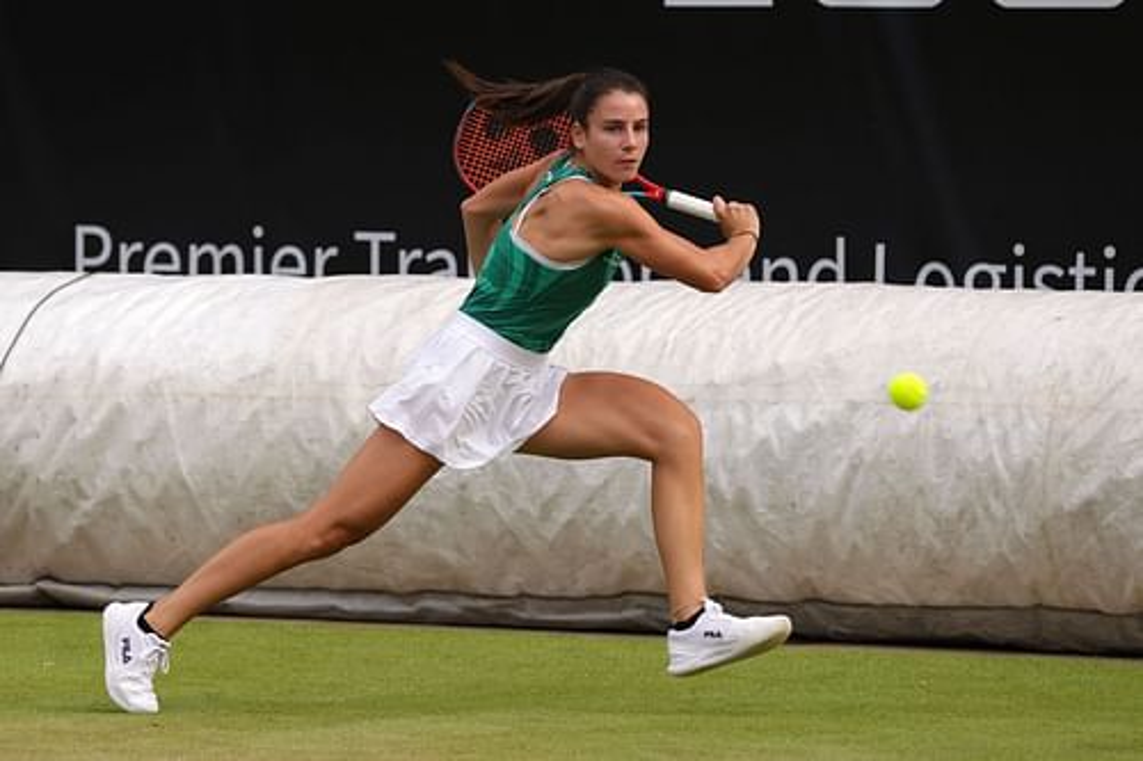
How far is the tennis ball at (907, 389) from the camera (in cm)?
1581.2
